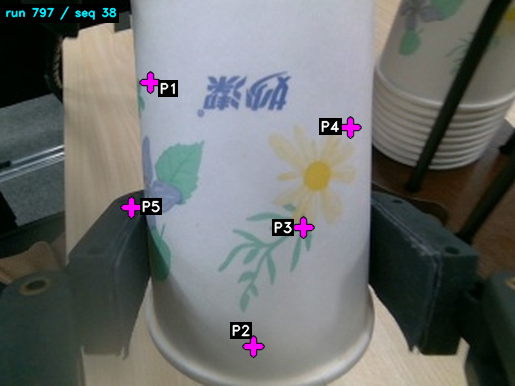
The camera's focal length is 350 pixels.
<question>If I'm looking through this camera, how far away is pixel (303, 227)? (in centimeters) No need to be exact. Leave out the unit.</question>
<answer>6</answer>
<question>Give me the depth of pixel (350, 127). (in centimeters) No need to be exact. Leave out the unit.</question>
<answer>6</answer>
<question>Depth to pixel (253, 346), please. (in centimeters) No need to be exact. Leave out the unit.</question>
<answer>6</answer>
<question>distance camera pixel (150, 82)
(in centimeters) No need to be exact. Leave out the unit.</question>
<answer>6</answer>
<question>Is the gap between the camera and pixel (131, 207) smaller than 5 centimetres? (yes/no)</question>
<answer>no</answer>
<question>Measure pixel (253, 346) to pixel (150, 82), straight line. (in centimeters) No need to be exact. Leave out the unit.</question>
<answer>5</answer>
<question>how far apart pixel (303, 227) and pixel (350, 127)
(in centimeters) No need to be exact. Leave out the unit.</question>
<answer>2</answer>
